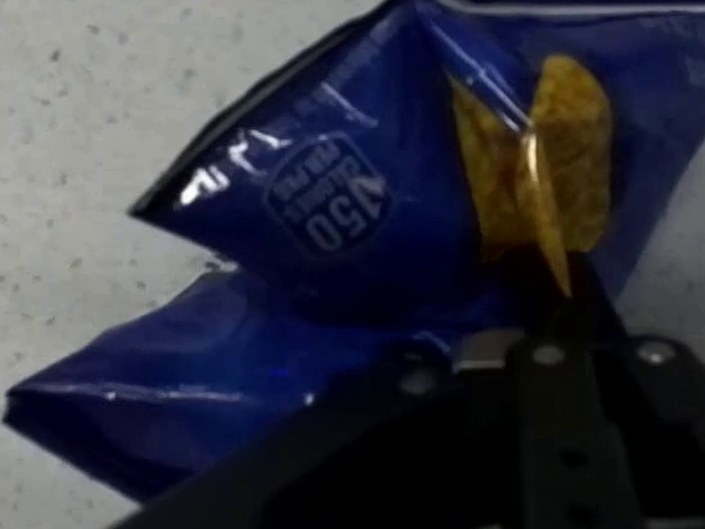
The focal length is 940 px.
| the packet at (370, 195) distance from lens | 14.3 centimetres |
| the surface at (367, 222) → the packet at (370, 195) length | 0.4 centimetres |
| the surface at (304, 156) to the surface at (527, 410) depth separation | 3.0 centimetres |
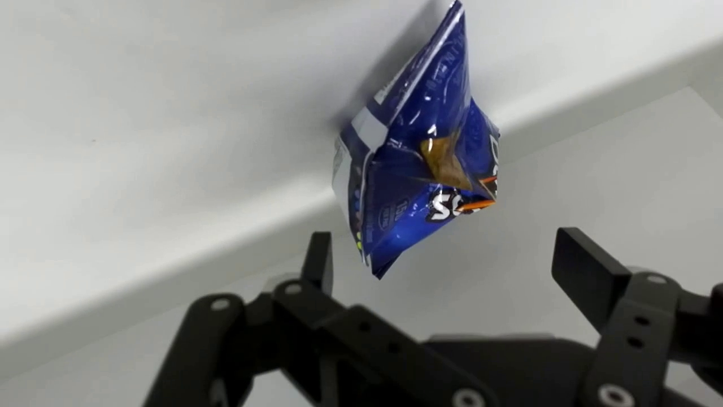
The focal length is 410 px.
| the blue packet at (418, 158) distance from lens | 20.2 centimetres |
| the blue packet at (418, 158) → the surface at (550, 278) length | 23.0 centimetres |
| the surface at (73, 355) to the surface at (46, 172) depth separation | 15.9 centimetres |
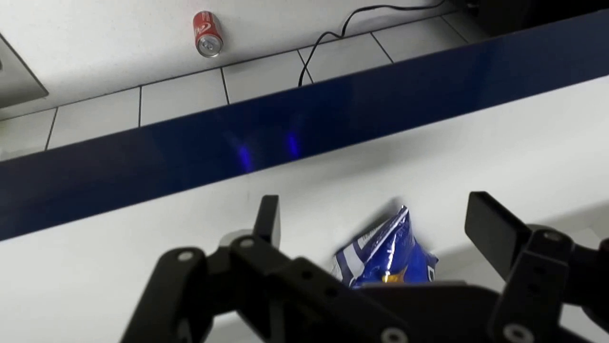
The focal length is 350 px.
| the Coca-Cola can at (208, 36) distance from lens | 74.1 centimetres |
| the white counter at (119, 38) → the steel sink at (19, 78) length | 24.8 centimetres |
| the surface at (245, 59) to the surface at (200, 262) depth separation | 76.9 centimetres |
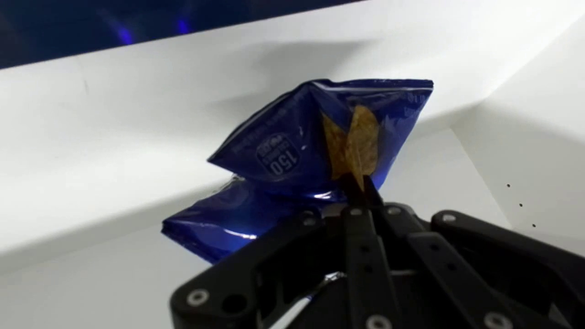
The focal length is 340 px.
| the surface at (348, 122) distance from lens | 14.2 centimetres |
| the packet at (279, 151) → the surface at (223, 200) length | 3.5 centimetres |
